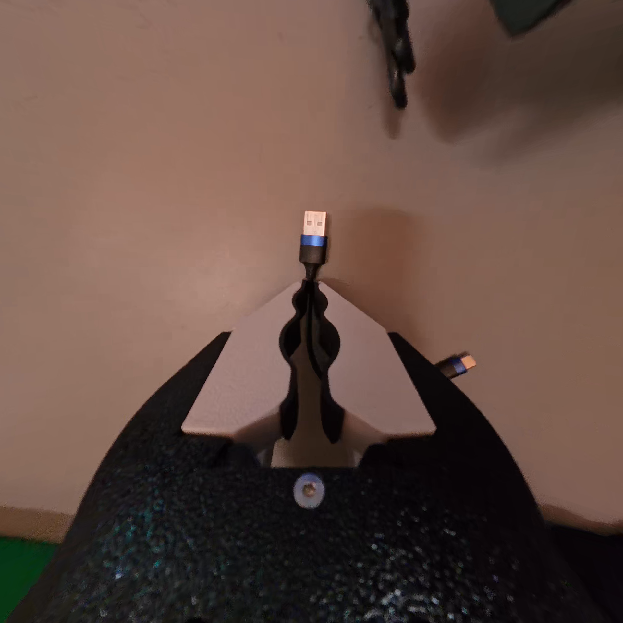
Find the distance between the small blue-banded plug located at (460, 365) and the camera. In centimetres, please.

approximately 16.8cm

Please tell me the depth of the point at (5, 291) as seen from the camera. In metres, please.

approximately 0.145m

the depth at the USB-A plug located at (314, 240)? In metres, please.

approximately 0.146m

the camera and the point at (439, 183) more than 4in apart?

yes

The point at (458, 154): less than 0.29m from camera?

yes

